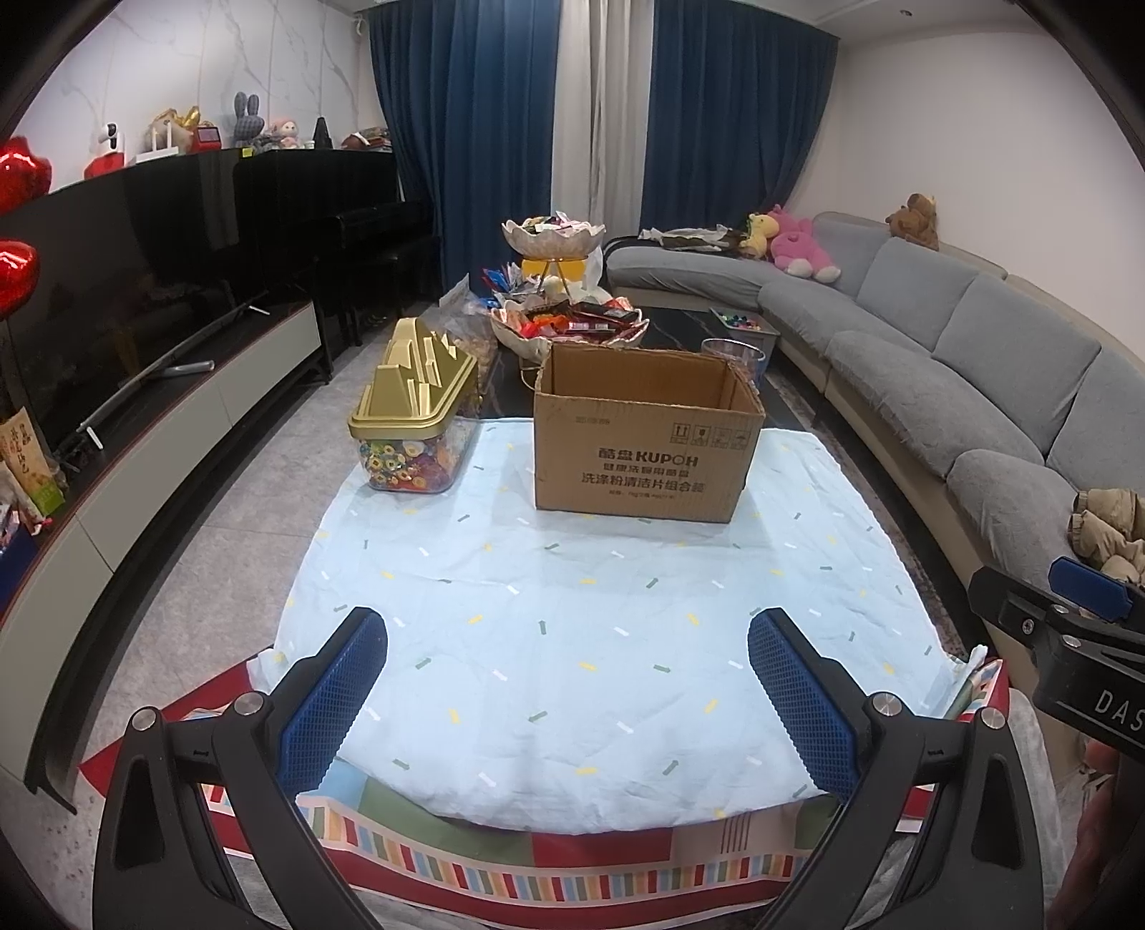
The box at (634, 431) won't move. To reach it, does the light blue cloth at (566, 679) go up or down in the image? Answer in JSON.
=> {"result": "up"}
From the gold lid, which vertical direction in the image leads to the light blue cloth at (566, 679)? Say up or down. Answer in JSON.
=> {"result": "down"}
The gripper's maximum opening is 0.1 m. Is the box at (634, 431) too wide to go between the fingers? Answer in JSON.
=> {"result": true}
